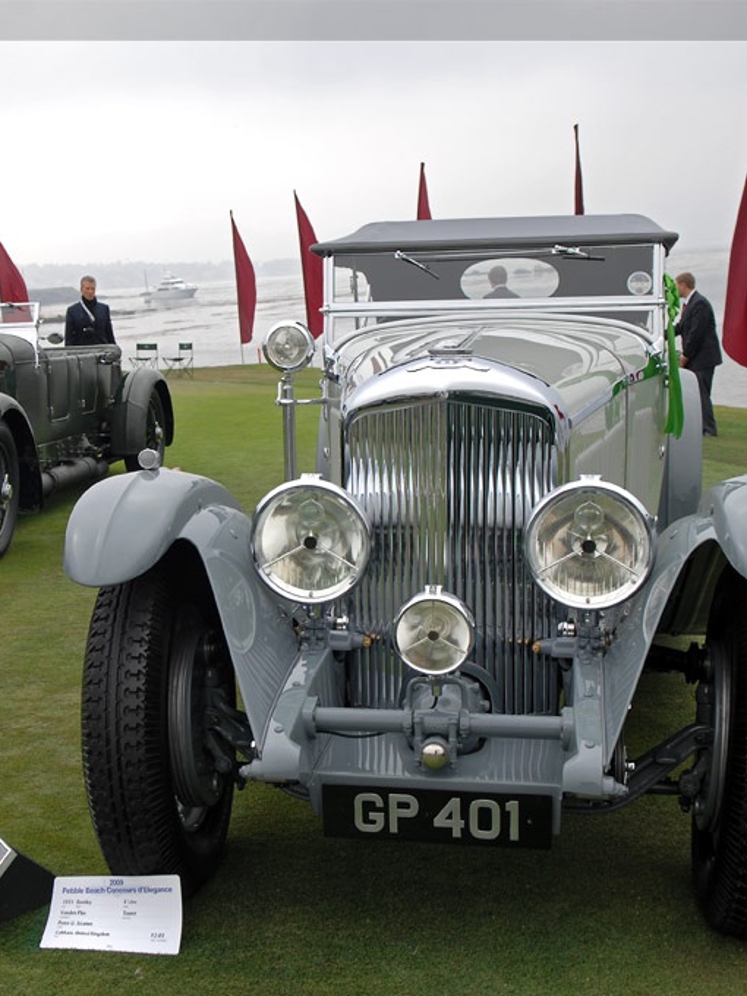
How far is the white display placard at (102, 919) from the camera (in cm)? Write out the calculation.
Endpoints: (48, 911), (183, 918)
Physical size ~ 31.8 cm
Size in pixels = sqrt((183 - 48)**2 + (918 - 911)**2) = 135 px
Focal length ~ 1160 px
Distance from the camera = focal length * physical size / size in pixels = 1160 * 31.8 / 135 = 273.2 cm
